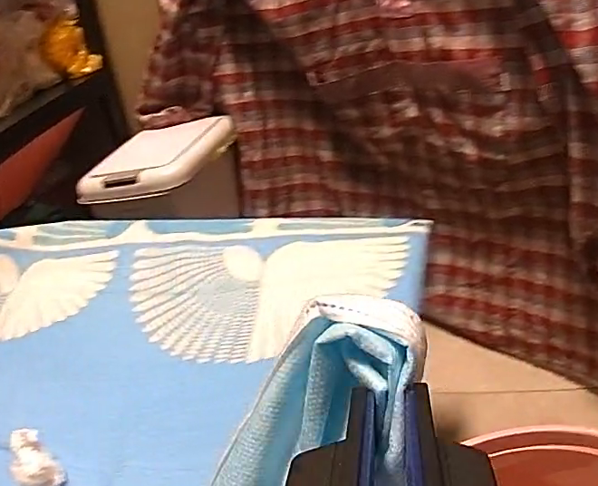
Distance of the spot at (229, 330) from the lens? 17.8 in.
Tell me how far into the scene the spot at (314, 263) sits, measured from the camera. 19.7 in.
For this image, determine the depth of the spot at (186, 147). 31.2 in.
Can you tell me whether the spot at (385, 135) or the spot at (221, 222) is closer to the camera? The spot at (221, 222).
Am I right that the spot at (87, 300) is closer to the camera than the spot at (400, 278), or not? No.
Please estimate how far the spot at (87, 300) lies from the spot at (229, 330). 6.6 in.
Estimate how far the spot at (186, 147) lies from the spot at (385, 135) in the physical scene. 11.3 in.
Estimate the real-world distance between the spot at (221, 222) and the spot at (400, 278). 8.2 in.
